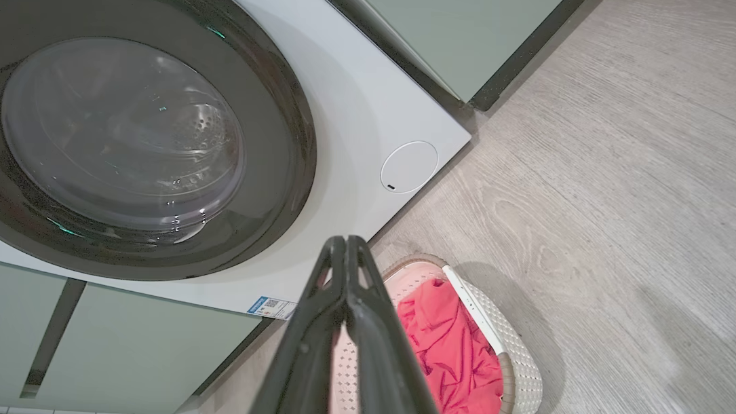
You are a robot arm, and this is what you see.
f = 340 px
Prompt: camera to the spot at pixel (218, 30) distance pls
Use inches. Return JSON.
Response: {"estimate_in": 13.7}

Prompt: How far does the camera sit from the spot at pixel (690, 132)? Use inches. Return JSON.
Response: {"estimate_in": 16.5}

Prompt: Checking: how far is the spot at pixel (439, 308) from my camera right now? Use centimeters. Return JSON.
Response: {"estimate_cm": 46.9}

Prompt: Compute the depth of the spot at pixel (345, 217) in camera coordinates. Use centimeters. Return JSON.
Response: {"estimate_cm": 65.0}

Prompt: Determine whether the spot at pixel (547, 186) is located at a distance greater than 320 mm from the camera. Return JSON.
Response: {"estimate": true}

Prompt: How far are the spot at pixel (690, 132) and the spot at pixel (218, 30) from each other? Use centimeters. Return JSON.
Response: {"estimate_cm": 57.5}

